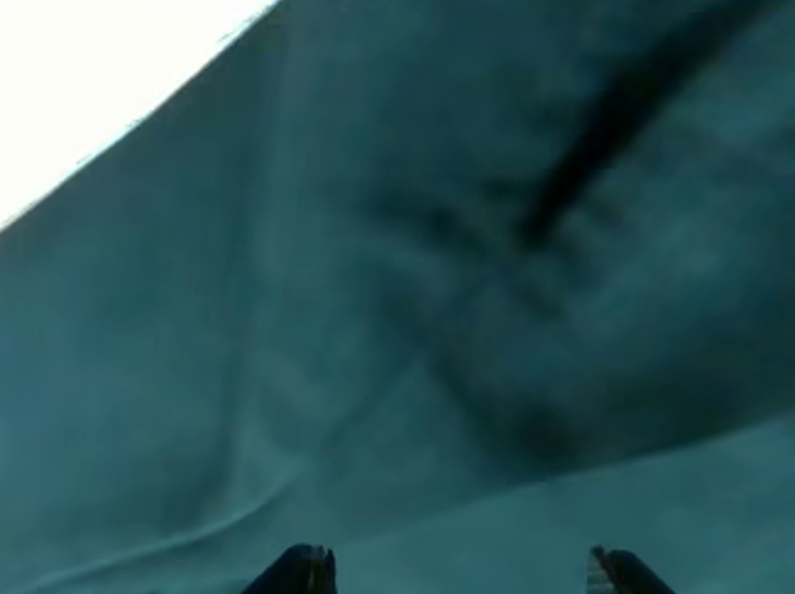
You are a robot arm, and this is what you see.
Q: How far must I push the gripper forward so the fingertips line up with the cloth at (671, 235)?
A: 30 millimeters along the approach axis.
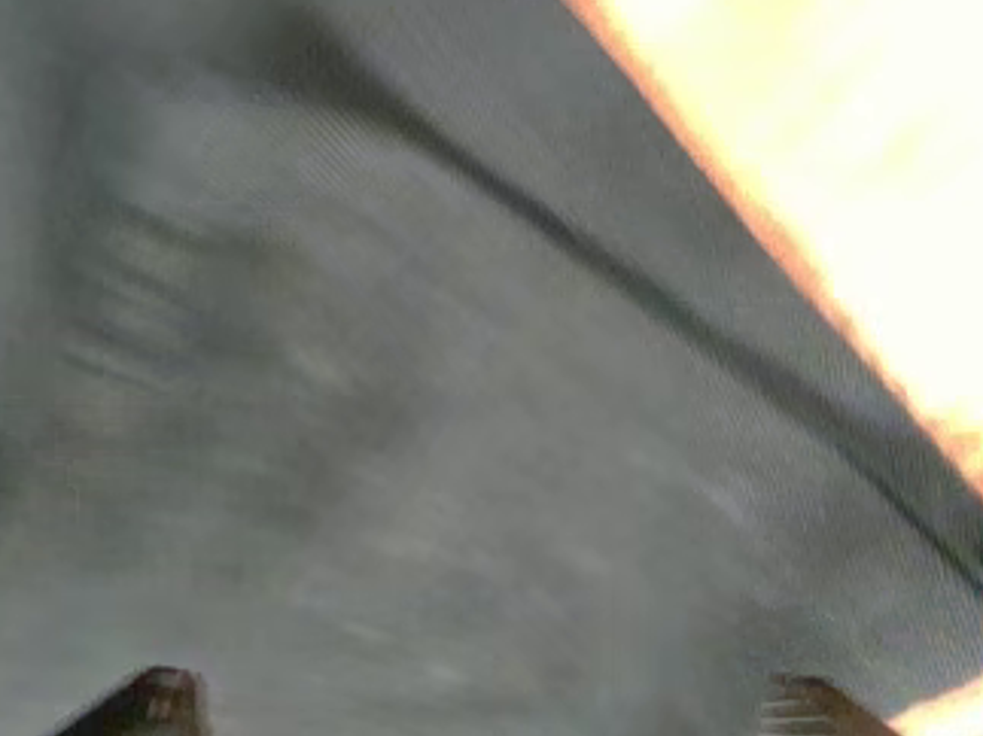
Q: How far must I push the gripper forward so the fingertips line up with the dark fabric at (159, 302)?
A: 75 millimeters along the approach axis.
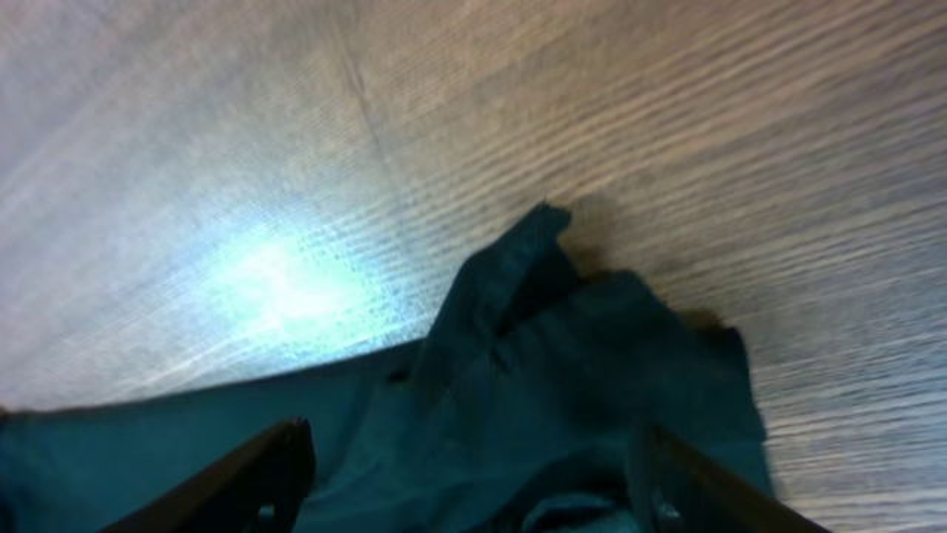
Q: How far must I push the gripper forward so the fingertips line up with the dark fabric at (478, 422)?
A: 37 millimeters along the approach axis.
